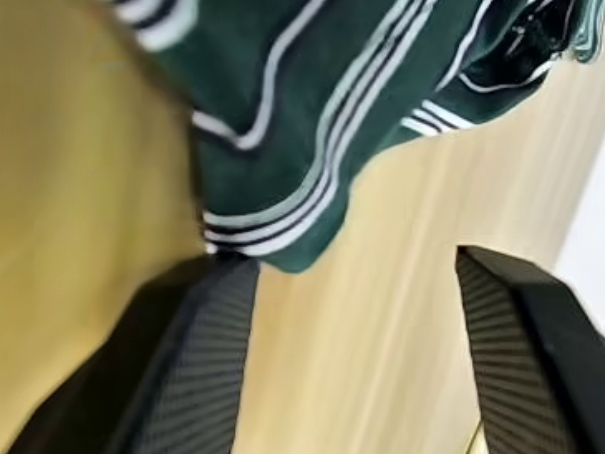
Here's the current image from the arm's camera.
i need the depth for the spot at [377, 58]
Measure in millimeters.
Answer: about 118 mm
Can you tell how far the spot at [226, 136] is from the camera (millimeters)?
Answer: about 90 mm
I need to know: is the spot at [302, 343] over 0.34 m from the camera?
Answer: no
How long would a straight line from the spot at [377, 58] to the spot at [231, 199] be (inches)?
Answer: about 2.0 in
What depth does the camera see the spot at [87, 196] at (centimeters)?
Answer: about 7.5 cm
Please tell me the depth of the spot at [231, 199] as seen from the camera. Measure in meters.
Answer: about 0.094 m
